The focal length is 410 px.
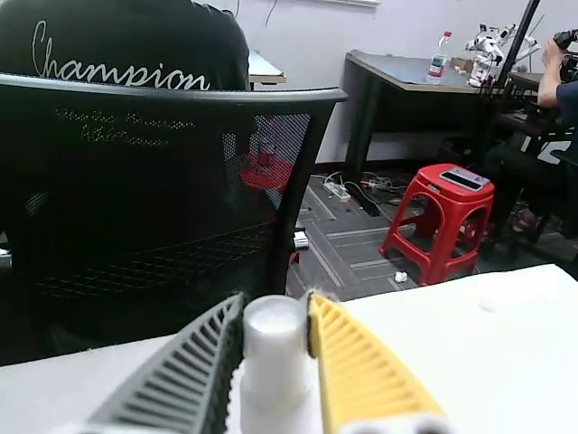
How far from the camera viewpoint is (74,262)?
0.608 metres

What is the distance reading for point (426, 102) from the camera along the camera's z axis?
216.1 centimetres

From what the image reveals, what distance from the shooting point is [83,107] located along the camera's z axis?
461 millimetres

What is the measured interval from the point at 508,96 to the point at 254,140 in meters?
1.472

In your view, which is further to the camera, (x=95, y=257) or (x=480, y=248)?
(x=480, y=248)

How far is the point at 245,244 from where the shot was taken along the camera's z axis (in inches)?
28.08

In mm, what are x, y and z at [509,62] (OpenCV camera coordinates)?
(871, -615, 1615)

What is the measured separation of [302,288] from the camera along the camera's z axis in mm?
1492

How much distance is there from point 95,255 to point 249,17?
5.186ft

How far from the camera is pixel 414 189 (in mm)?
1542

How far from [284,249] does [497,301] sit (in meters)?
0.357

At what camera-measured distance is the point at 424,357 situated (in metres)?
0.444

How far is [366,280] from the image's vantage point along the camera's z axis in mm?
1575

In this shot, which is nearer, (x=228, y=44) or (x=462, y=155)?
(x=228, y=44)

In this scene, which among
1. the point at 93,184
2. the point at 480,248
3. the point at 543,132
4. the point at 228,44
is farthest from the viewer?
the point at 480,248

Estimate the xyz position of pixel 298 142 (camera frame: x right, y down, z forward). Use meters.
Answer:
(0.014, -0.113, 0.603)

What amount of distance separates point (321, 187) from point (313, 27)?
30.61 inches

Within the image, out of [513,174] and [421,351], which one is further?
[513,174]

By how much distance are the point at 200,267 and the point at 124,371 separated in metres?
0.312

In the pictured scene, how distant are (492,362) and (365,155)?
1827mm

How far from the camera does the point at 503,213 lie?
165.0 cm

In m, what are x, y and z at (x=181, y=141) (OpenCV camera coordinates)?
(-0.140, -0.101, 0.535)

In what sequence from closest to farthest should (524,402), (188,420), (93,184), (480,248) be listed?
(188,420), (524,402), (93,184), (480,248)
